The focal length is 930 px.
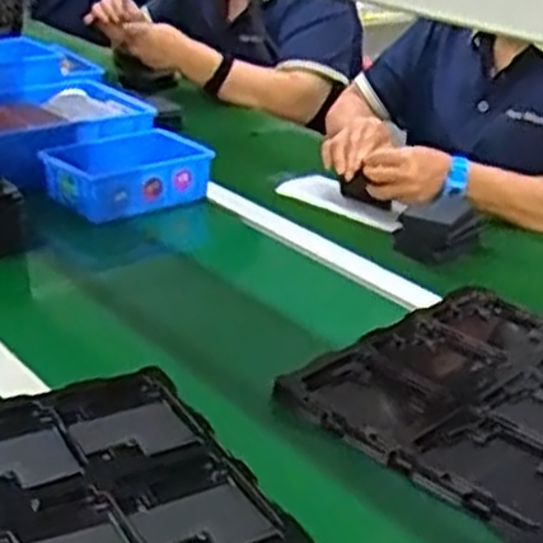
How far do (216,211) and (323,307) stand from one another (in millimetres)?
219

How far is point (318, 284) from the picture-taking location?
1.397 metres

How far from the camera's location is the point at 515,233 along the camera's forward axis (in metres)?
1.250

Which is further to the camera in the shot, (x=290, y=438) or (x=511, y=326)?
(x=511, y=326)

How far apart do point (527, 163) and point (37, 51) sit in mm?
749

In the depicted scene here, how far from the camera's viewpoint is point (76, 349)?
3.427 feet

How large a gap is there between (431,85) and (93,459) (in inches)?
38.90

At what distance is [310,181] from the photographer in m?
1.367

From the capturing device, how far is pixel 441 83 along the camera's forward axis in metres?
1.522

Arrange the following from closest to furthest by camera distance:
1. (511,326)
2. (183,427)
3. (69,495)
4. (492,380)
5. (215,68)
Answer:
(69,495), (183,427), (492,380), (511,326), (215,68)

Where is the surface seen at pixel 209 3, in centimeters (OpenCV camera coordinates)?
(-12.4, -52.5, 194.2)

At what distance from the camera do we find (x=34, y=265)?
1.092m

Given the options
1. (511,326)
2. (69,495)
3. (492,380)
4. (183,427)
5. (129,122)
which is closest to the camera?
(69,495)

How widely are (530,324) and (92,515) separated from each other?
53.8 cm

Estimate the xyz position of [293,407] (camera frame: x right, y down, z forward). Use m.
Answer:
(0.020, 0.124, 0.841)

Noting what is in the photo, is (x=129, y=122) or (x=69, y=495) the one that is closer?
(x=69, y=495)

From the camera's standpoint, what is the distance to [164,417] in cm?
79.1

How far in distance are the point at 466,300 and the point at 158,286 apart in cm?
34.3

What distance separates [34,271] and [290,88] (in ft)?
2.721

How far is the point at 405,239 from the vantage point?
119.2cm

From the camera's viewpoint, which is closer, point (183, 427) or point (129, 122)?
point (183, 427)

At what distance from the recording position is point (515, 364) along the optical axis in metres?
0.934

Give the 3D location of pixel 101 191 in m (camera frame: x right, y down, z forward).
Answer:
(-0.220, -0.101, 1.230)
